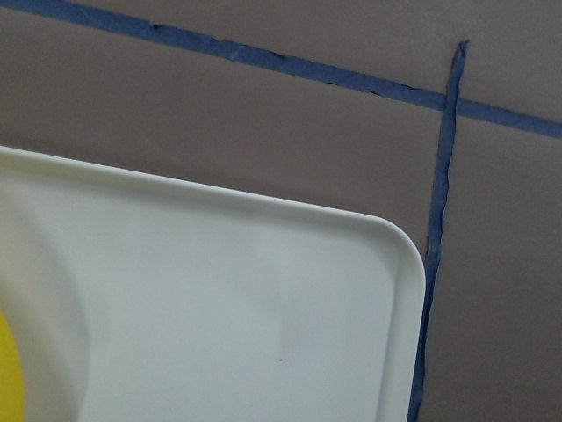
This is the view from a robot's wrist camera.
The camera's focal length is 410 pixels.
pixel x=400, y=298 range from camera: 21.6 centimetres.
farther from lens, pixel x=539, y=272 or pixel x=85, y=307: Pixel x=539, y=272.
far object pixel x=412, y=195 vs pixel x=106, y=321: Pixel x=412, y=195.
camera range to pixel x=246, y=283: 20.5 centimetres.
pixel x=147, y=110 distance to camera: 20.0 centimetres.
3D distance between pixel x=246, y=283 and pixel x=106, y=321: 6.7 centimetres.
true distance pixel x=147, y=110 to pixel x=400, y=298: 16.1 centimetres.
